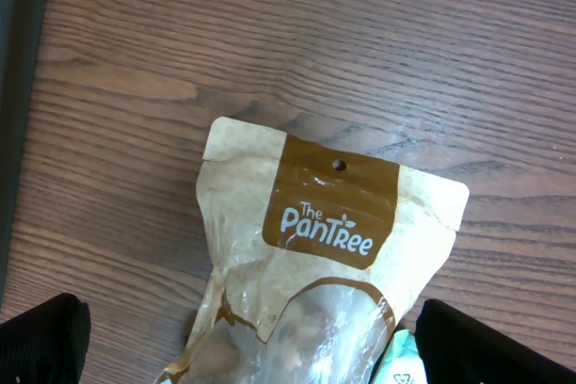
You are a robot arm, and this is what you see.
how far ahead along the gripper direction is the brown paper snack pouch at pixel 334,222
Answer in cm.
8.8
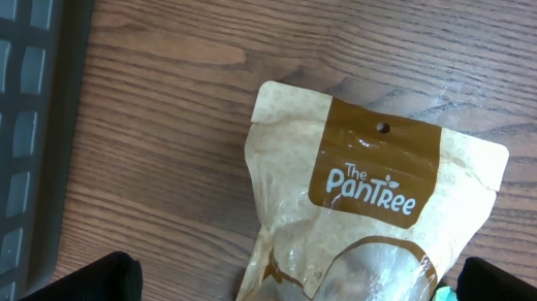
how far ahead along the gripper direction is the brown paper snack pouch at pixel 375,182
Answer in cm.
8.8
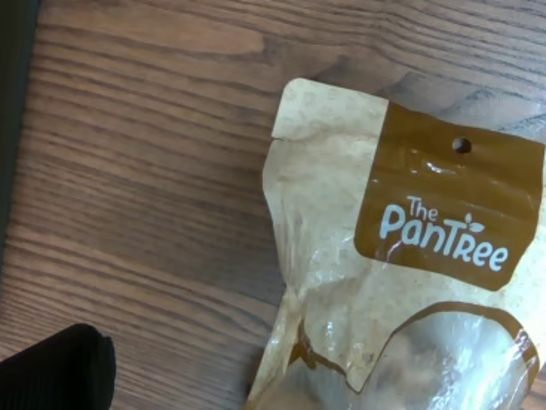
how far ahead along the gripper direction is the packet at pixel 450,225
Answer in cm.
8.8
